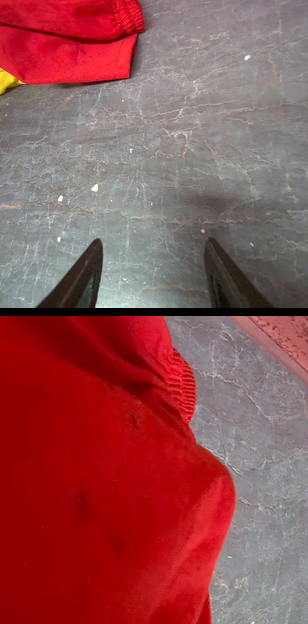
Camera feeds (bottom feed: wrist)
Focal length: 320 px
Question: From this vantage point, how far off is the point at (267, 595)? A rough figure will do.
Answer: 425 mm

Question: From this vantage point, how far off is the point at (306, 477)? A rough figure will do.
Answer: 460 mm

Question: From this vantage point, how far off is the point at (191, 390)? A rough figure will do.
Answer: 273 mm

Question: From this vantage point, how far off is the point at (196, 379)? A rough figure will do.
Answer: 301 mm

Question: From this vantage point, how far off is the point at (174, 338)? A rough figure will do.
Answer: 278 mm

Question: From this vantage point, how far off is the point at (255, 572)? A rough figure will do.
Answer: 402 mm

